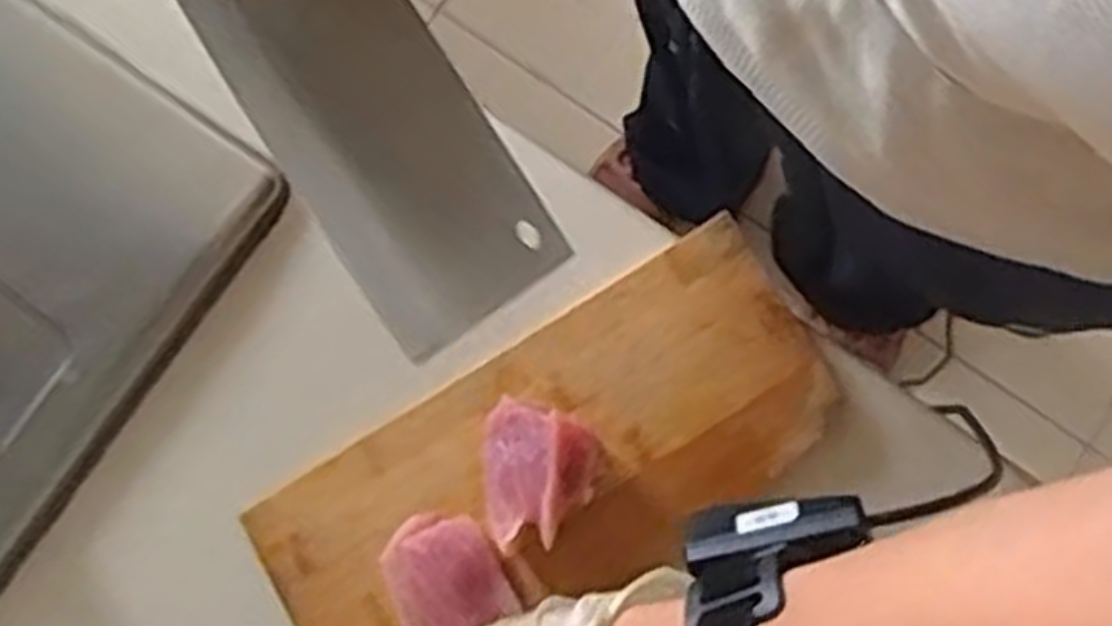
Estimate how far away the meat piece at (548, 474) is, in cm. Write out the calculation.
Endpoints: (511, 396), (511, 553)
Real size: about 7.3 cm
Size in pixels = 553 - 396 = 157 px
Focal length: about 1170 px
Distance from the camera = focal length * real size / size in pixels = 1170 * 7.3 / 157 = 54.4 cm
